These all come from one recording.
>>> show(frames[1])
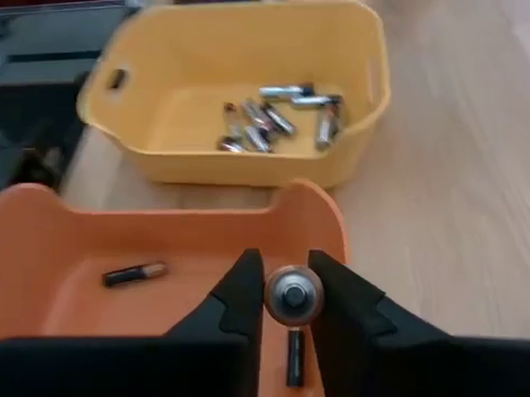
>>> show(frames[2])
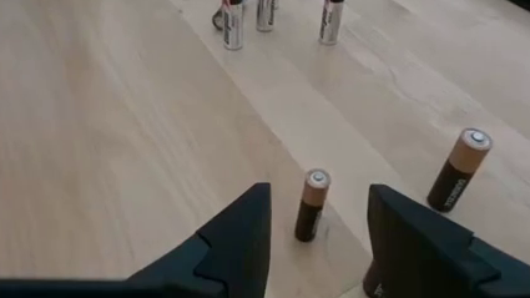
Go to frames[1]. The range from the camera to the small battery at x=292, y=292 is 0.078 metres.
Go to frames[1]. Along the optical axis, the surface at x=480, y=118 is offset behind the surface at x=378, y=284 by 0.066 metres.
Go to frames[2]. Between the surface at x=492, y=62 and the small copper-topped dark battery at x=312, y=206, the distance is 0.218 metres.
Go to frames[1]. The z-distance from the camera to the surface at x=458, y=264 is 0.230 metres.
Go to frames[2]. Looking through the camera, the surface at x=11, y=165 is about 0.210 metres away.
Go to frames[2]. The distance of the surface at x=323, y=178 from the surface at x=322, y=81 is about 0.124 metres.
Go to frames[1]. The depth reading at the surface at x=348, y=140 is 0.208 metres.
